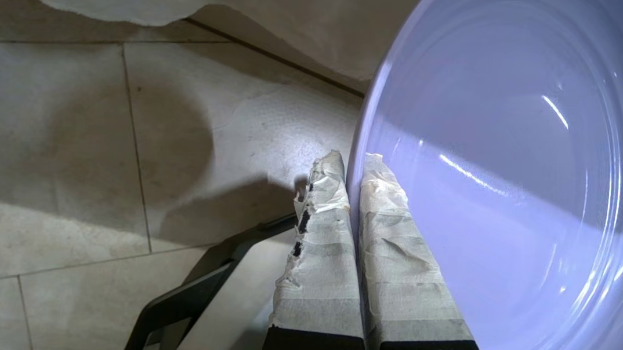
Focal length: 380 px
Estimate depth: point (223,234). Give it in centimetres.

63.8 centimetres

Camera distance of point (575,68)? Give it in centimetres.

17.2 centimetres

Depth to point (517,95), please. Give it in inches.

6.6 inches

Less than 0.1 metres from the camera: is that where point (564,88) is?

No

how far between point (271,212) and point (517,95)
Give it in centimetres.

53.6 centimetres

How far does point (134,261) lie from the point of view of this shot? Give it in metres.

0.590 metres

